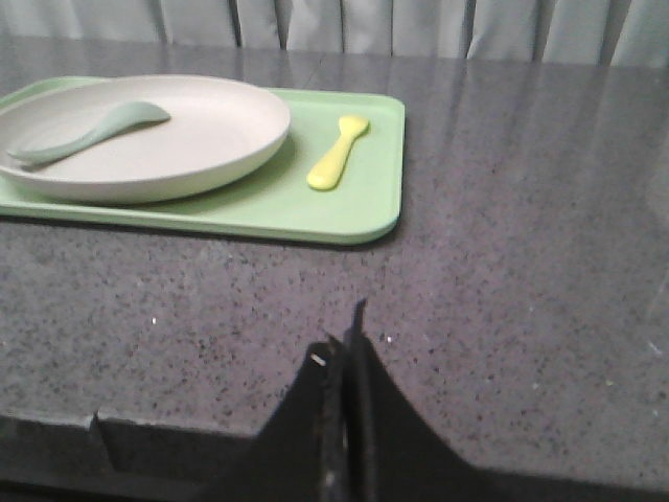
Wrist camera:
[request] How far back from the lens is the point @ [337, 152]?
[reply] 41.5 cm
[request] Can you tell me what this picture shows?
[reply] A pale plate holding a light green utensil sits on a green tray or board beside a small yellow utensil, with dark gripper fingers in the foreground.
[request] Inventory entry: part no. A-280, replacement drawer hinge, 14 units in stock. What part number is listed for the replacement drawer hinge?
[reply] A-280
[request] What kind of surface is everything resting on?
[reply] A dark, speckled countertop.
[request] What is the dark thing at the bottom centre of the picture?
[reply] The robot's or hand-held gripper
